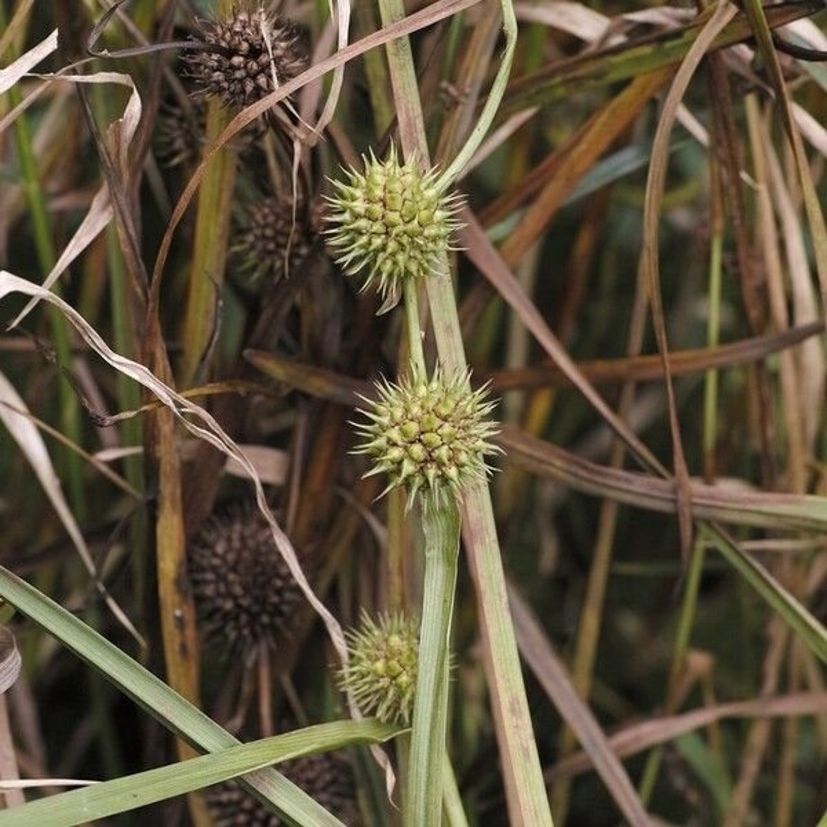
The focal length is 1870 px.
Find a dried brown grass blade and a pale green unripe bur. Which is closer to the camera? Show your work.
Dried brown grass blade: pixel (656, 363), depth ≈ 32.6 cm
Pale green unripe bur: pixel (390, 223), depth ≈ 25.4 cm
Compare the depths: 25.4 < 32.6
Closer: pale green unripe bur
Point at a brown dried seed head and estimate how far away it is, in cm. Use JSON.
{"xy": [241, 580], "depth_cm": 30.8}
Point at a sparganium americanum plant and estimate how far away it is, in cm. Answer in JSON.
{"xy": [415, 422], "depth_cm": 24.8}
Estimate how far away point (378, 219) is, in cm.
25.5
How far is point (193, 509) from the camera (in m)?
0.314
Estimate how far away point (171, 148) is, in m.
0.313
